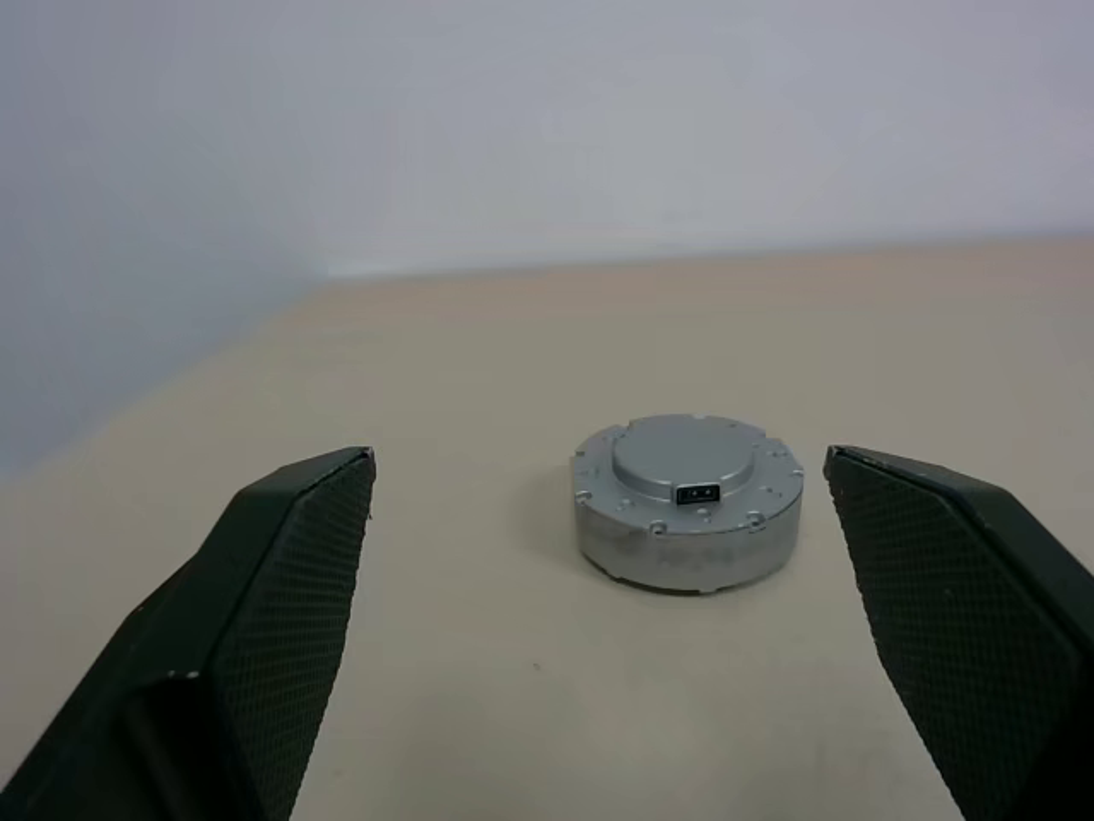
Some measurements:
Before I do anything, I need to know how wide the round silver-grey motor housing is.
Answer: 7.7 centimetres
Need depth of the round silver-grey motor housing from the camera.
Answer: 22.9 centimetres
